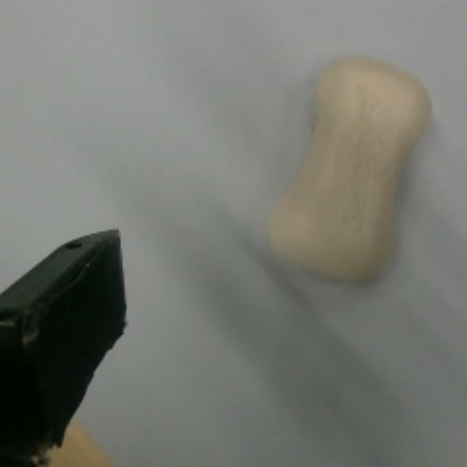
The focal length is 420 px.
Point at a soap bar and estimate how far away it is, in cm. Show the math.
Position in the image: (331, 220)
Edges: (318, 273), (387, 64)
Size in pixels = √((387 - 318)² + (273 - 64)²) = 220 px
Real size ≈ 9.1 cm
Depth = focal length · real size / size in pixels = 420 · 9.1 / 220 = 17.4 cm
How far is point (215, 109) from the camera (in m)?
0.197
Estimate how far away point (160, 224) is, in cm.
18.9
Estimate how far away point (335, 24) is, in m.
0.206
